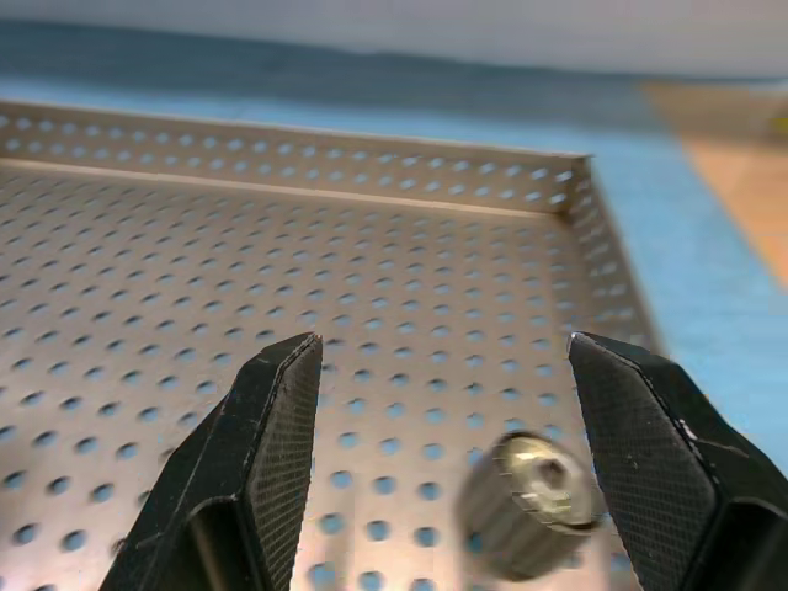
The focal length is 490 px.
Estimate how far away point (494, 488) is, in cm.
14.5
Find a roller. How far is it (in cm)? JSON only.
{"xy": [532, 502], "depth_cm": 13.4}
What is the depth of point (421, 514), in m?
0.153
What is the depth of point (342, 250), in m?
0.258
